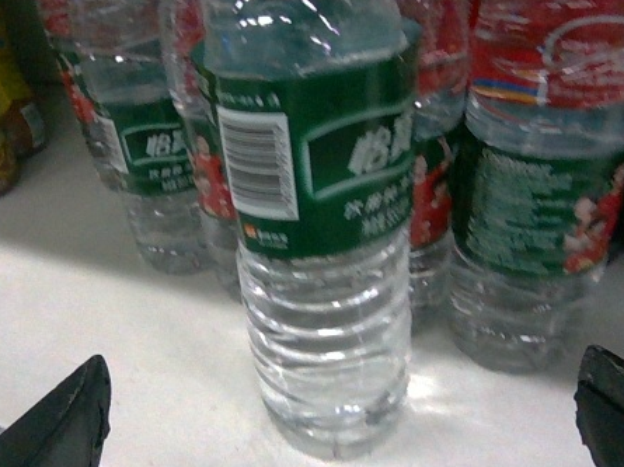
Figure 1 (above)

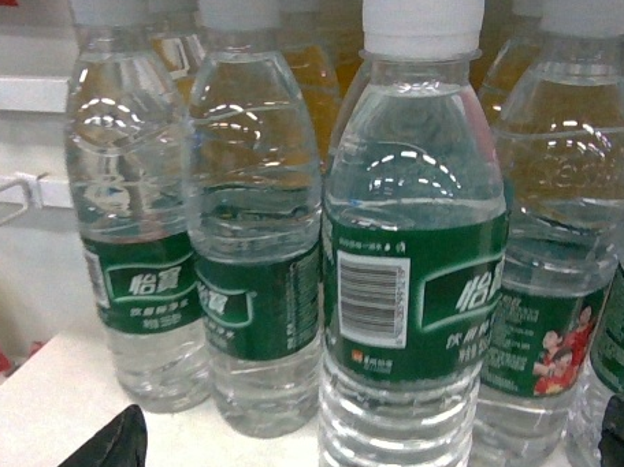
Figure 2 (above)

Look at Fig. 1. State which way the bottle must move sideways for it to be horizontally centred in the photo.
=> Left.
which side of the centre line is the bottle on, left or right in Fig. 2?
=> Left.
